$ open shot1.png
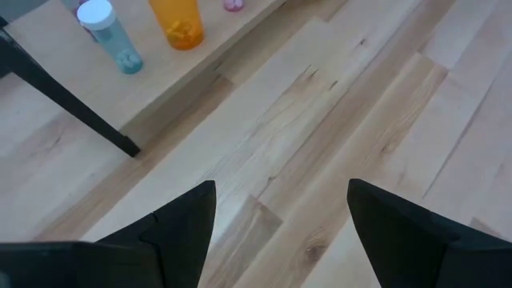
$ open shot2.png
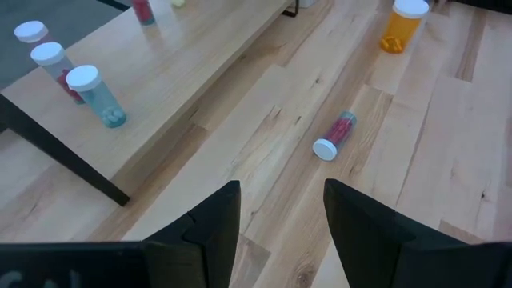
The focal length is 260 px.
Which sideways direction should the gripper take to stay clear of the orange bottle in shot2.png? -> left
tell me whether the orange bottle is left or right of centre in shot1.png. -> left
